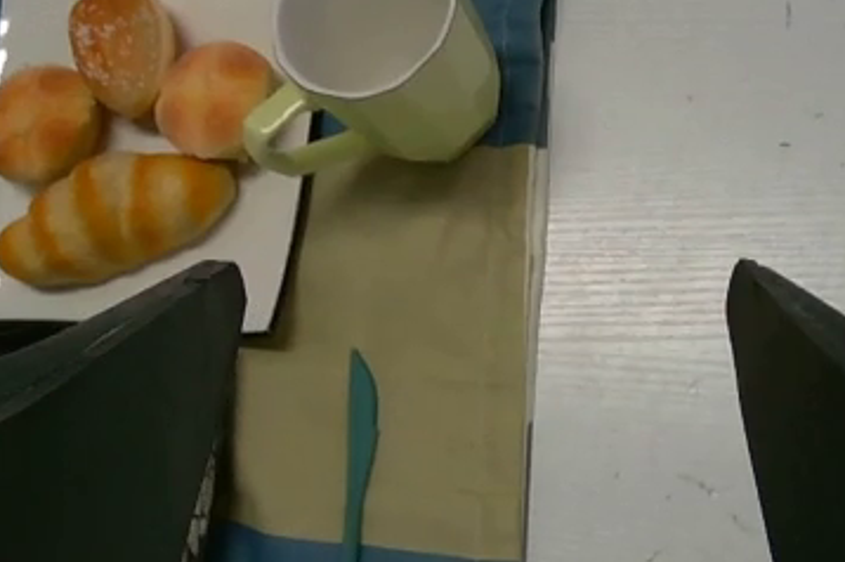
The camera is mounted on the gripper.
In the camera image, which side of the pale green mug is the gripper on: left or right?
Answer:
right
would the gripper's fingertips end up short of the pale green mug after going 500 mm forward? Return a boolean.
Answer:
false
